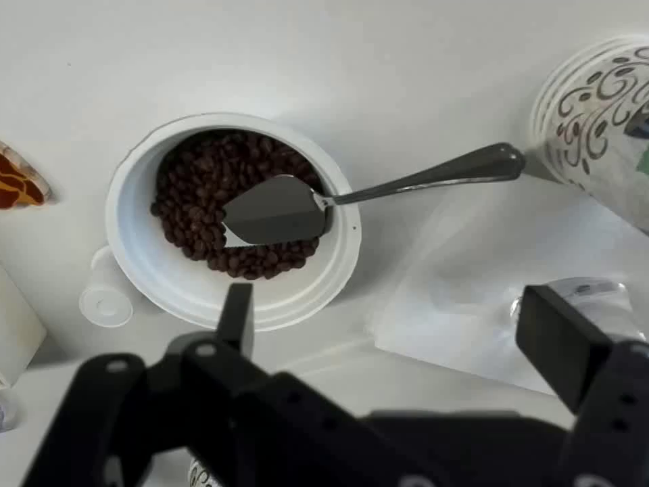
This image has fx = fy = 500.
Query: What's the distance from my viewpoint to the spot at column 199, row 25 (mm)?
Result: 283 mm
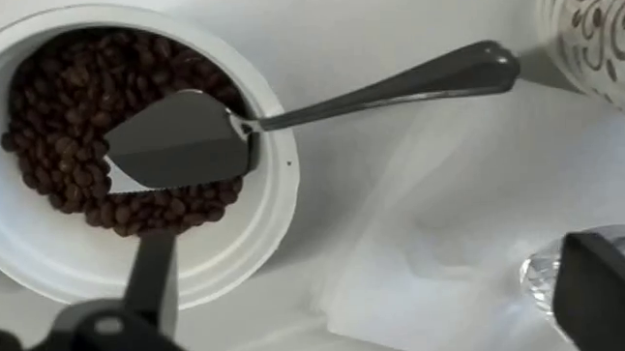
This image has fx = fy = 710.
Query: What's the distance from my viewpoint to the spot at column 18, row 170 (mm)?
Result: 346 mm
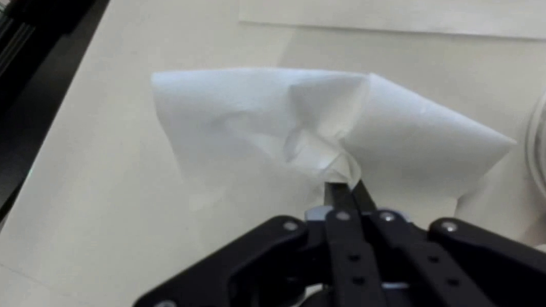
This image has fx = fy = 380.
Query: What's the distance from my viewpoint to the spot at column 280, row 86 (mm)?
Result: 150 mm
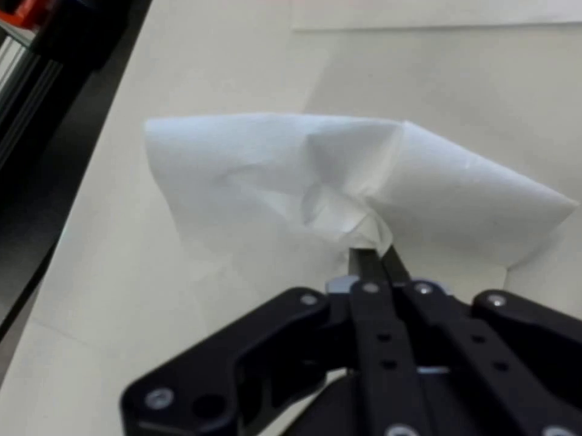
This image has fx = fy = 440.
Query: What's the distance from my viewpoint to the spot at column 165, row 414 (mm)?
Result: 81 mm
